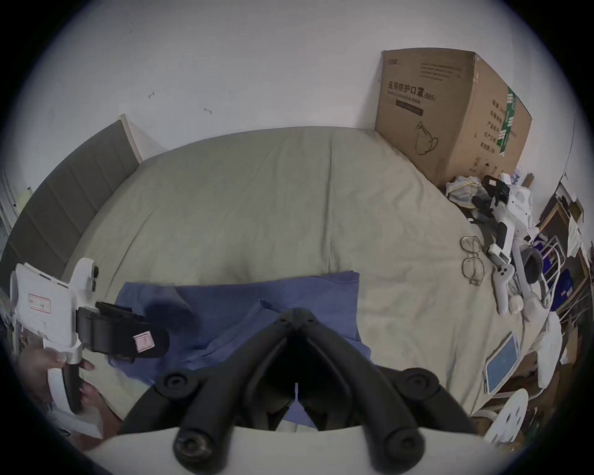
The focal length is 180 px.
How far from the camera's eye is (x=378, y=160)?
0.546 meters

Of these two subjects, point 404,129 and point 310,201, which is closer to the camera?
point 310,201

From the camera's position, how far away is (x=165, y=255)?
11.98 inches

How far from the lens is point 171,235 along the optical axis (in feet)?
1.117

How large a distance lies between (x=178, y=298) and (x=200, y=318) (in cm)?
5.8

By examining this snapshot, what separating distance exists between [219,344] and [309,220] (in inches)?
10.75

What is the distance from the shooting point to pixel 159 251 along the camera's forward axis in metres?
0.312

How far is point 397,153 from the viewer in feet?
1.975

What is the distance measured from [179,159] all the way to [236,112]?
38.2cm

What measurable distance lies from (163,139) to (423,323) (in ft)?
4.524

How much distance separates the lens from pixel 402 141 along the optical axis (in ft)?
2.007

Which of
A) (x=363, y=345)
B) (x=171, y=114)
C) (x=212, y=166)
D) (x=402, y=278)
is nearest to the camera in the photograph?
(x=363, y=345)

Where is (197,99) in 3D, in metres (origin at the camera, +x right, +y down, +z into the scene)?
(-0.527, -0.734, 0.637)

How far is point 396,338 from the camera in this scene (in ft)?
0.665

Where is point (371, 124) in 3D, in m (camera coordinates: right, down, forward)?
(0.433, -0.658, 0.819)

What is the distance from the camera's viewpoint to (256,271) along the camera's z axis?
28.2cm

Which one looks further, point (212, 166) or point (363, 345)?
point (212, 166)

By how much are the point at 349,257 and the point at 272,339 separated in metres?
0.247

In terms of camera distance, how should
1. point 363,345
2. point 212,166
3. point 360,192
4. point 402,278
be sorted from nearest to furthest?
point 363,345 → point 402,278 → point 360,192 → point 212,166

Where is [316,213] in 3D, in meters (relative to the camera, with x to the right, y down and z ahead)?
(0.041, -0.052, 0.368)

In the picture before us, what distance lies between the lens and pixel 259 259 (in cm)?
29.7

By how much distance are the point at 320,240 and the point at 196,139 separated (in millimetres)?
989

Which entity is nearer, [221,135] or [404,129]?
[404,129]
